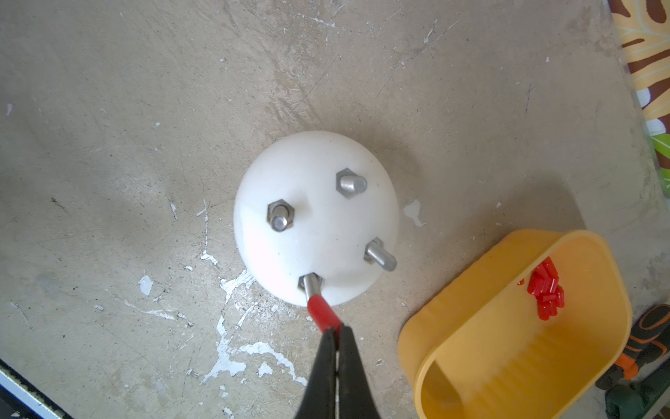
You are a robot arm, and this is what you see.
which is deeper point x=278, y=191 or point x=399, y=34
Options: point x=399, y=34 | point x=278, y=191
point x=399, y=34
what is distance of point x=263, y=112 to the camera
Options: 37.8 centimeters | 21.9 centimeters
21.9 centimeters
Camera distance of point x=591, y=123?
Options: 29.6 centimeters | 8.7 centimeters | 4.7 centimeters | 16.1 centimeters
29.6 centimeters
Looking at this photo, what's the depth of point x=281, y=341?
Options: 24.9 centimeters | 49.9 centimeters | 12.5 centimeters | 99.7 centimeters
24.9 centimeters
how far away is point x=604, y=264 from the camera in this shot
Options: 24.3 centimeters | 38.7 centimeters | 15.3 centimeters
24.3 centimeters
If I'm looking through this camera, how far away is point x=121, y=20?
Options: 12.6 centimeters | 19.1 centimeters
19.1 centimeters
